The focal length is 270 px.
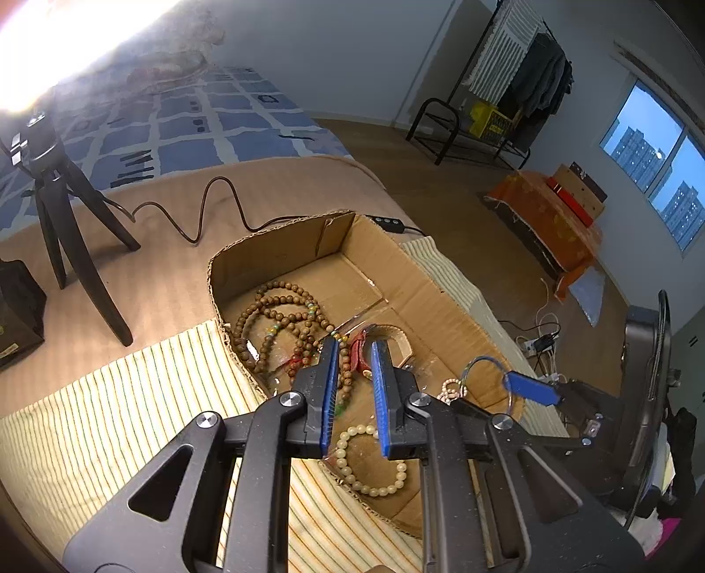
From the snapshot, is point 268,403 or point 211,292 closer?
point 268,403

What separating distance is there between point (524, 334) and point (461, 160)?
1532 mm

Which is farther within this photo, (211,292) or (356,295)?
(356,295)

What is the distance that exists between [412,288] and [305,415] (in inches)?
8.22

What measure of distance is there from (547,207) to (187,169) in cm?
154.5

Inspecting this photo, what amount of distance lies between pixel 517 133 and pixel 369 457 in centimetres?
253.5

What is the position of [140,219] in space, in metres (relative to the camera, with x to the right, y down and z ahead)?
(-0.267, -0.074, 0.259)

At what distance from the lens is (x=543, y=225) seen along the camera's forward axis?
3.929 ft

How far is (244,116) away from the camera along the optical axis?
21.50 inches

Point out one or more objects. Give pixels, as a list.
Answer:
- tripod (71,221)
- pale bead bracelet (370,459)

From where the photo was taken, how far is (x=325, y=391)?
85mm

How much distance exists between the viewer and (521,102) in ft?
4.652

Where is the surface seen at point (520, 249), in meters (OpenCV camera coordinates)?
(0.910, -0.157, 1.272)

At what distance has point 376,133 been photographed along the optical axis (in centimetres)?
158.9

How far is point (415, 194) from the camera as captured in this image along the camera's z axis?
1.191 meters

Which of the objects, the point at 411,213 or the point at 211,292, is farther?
the point at 411,213

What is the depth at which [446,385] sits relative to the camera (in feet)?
0.803

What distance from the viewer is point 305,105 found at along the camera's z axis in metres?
1.379
